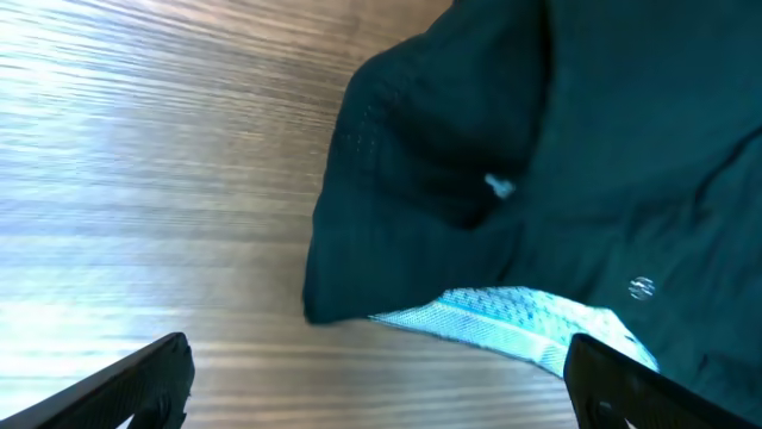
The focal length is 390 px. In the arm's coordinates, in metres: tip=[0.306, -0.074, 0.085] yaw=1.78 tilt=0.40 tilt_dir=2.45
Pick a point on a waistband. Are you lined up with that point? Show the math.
Waistband: pixel (523, 322)
Spot straight below the gripper: (322, 255)
Error right in the picture ≈ 0.127 m
Error up in the picture ≈ -0.061 m
Picture right, in the arm's axes = (cos(yaw), sin(yaw)) = (cos(1.78), sin(1.78)) = (-0.208, 0.978)
Picture up, in the arm's axes = (-sin(yaw), cos(yaw)) = (-0.978, -0.208)
Move = error right × picture right + error up × picture up = 0.127 × (-0.208, 0.978) + (-0.061) × (-0.978, -0.208) = (0.033, 0.137) m
Target = tip + move = (0.306, -0.074) + (0.033, 0.137) = (0.339, 0.063) m
Length of the move = √(0.033² + 0.137²) = 0.141 m
Lined up (within 0.02 m)? 0.141 ≥ 0.02, so no
